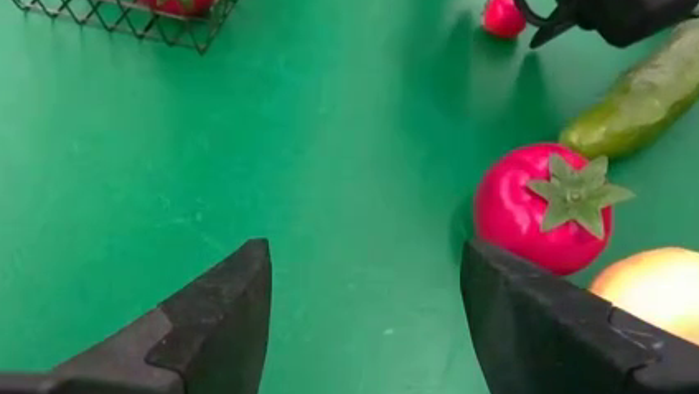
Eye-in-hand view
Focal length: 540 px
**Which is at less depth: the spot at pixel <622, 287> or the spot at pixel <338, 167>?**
spot at pixel <622, 287>

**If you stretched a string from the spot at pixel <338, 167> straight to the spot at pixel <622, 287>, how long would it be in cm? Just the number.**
16.7

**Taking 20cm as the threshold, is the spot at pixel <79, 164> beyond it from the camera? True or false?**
True

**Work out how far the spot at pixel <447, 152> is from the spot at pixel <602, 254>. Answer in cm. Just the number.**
10.8

